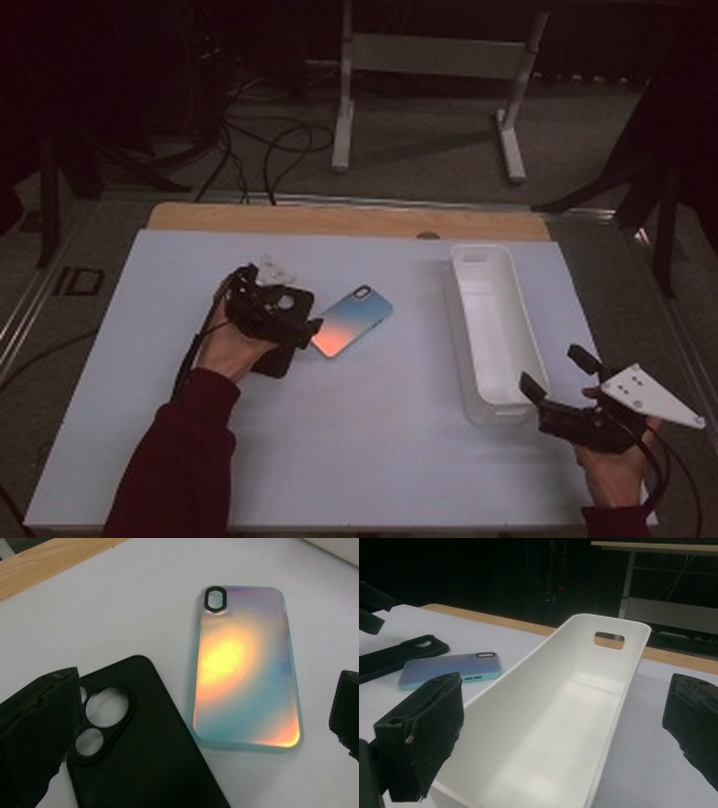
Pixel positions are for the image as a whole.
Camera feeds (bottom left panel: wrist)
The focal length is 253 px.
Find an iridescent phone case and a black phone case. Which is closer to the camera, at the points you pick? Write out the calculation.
Iridescent phone case: pixel (248, 686), depth ≈ 18.8 cm
Black phone case: pixel (145, 750), depth ≈ 15.6 cm
Comparison: 15.6 < 18.8
Closer: black phone case
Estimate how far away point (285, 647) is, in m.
0.21
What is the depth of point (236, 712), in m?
0.18
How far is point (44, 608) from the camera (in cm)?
22.9
